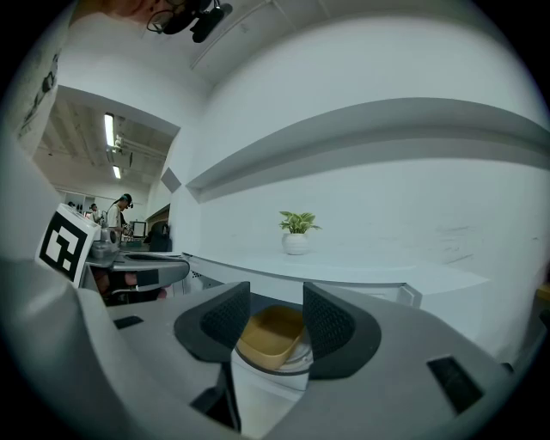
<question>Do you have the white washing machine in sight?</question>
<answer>No</answer>
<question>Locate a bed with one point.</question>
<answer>I'd need a view that shows the bed, and this one doesn't.</answer>
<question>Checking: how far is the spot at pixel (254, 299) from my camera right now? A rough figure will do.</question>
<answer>41 centimeters from the camera.</answer>
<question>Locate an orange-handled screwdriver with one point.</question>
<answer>This photo doesn't show any orange-handled screwdriver.</answer>
